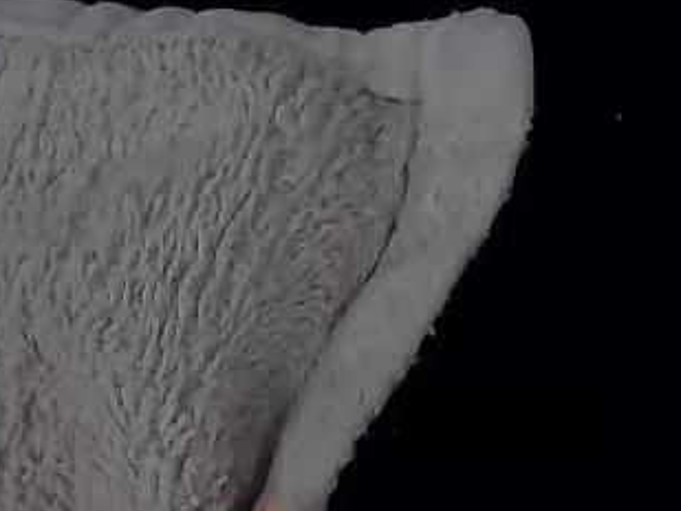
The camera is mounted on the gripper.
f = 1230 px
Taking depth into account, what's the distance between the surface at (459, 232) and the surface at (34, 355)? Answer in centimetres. Roughly 4.7 cm in a straight line.
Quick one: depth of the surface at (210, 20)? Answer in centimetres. 14.3 cm or so.
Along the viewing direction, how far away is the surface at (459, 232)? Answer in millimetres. Close to 129 mm.
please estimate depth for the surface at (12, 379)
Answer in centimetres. 12.8 cm or so.
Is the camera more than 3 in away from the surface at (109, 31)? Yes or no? Yes.
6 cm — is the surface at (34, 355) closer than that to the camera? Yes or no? No.
